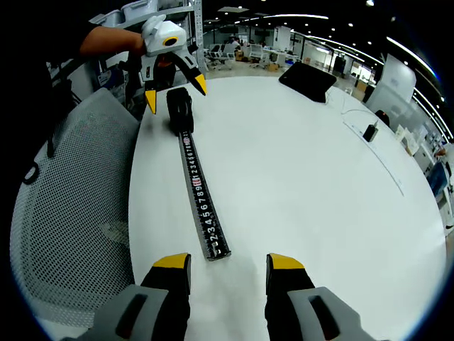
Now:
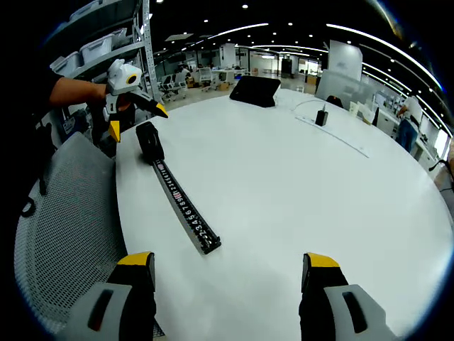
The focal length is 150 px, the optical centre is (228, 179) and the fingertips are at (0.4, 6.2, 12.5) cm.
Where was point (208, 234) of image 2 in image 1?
[219, 242]
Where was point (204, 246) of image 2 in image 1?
[211, 255]
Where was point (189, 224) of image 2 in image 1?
[202, 223]
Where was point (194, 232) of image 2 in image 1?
[204, 234]
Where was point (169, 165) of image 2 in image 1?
[196, 141]
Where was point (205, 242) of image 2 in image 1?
[213, 250]
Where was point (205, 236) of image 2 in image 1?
[215, 243]
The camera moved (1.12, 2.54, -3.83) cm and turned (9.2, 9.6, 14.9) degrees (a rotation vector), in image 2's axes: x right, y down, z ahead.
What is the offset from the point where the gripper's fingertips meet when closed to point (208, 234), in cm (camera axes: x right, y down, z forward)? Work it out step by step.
Match in image 1: (219, 242)
Lens distortion: small
Without the rotation = (219, 242) rotated by (-9.2, -9.6, -14.9) degrees = (213, 277)
Shift in y = 277 - 234 = 43 px
Pixels from centre = 277 - 179 = 98 px
Depth = (focal length * move down - pixels from centre * move ahead) / shift = (150 * 2.54 - 98 * (-3.83)) / 43 = (381 - (-375.34)) / 43 = 756.34 / 43 = 17.6 cm
Right of the camera: about -2.5 cm
Down from the camera: about 6.8 cm
From the fingertips = (right, down, depth) - fingertips = (-2.5, 6.8, 17.6) - (0.4, 6.2, 12.5) = (-2.9, 0.6, 5.1) cm
Between the fingers? no
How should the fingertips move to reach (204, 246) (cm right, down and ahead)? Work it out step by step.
Match in image 1: (211, 255)
Lens distortion: small
Without the rotation = (211, 255) rotated by (-9.2, -9.6, -14.9) degrees = (208, 296)
Shift in y = 296 - 246 = 50 px
Pixels from centre = 296 - 179 = 117 px
Depth = (focal length * move down - pixels from centre * move ahead) / shift = (150 * 2.54 - 117 * (-3.83)) / 50 = (381 - (-448.11)) / 50 = 829.11 / 50 = 16.6 cm
Right of the camera: about -2.9 cm
Down from the camera: about 8.0 cm
From the fingertips = (right, down, depth) - fingertips = (-2.9, 8.0, 16.6) - (0.4, 6.2, 12.5) = (-3.3, 1.8, 4.1) cm
Between the fingers? no
